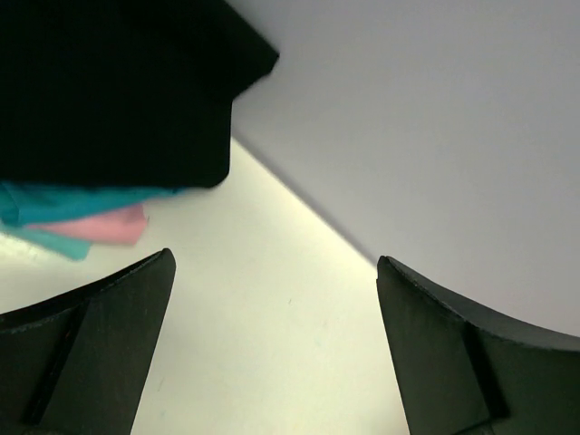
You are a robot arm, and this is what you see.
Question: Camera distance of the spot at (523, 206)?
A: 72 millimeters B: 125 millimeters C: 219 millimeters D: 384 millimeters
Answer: D

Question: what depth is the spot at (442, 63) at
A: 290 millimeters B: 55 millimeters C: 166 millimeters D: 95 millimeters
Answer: A

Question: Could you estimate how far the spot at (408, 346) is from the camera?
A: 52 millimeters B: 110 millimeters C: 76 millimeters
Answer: B

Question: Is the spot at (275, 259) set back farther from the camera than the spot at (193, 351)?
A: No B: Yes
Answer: B

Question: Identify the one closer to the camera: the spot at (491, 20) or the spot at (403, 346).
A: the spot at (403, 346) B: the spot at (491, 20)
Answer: A

